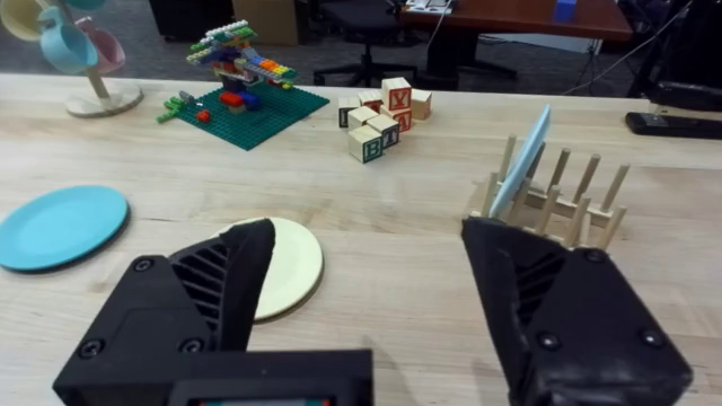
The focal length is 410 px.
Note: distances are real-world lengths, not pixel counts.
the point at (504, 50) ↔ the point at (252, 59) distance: 113.7in
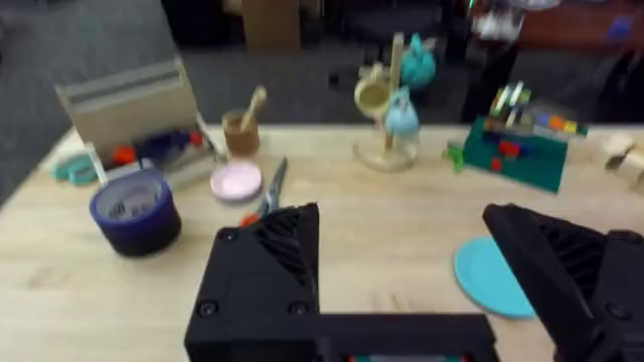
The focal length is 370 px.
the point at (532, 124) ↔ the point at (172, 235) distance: 22.9in
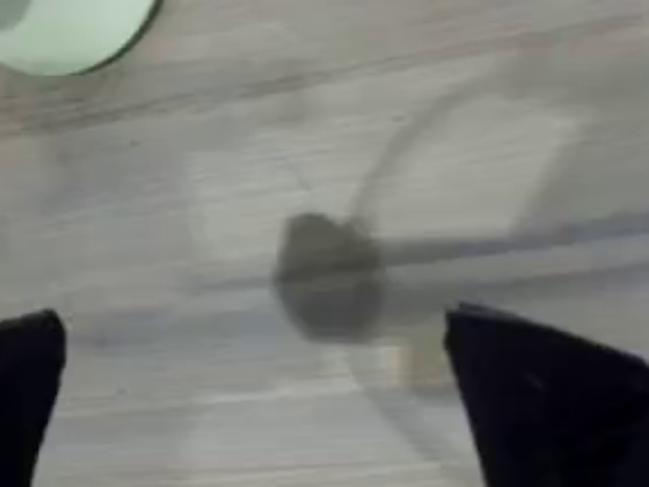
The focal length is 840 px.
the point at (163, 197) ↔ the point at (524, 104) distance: 6.8in
